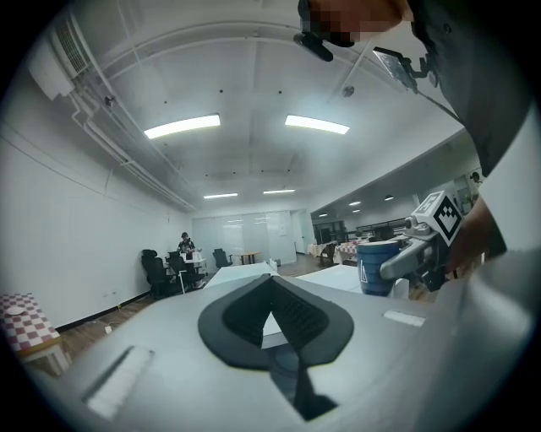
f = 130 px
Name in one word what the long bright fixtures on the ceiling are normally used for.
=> Lighting
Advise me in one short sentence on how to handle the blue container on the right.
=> Grip it gently around its sides and keep it upright in case there is something in it.
please estimate depth for the spot at pixel (204, 213)
Report lengths in centimetres.
=> Around 551cm.
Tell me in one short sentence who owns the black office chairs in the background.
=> I can't tell from the photo who owns the chairs.
Judging by depth only, is the spot at pixel (324, 220) nearer to the viewer than the spot at (375, 267)? Write 1 for yes and 0 for no.
=> 0
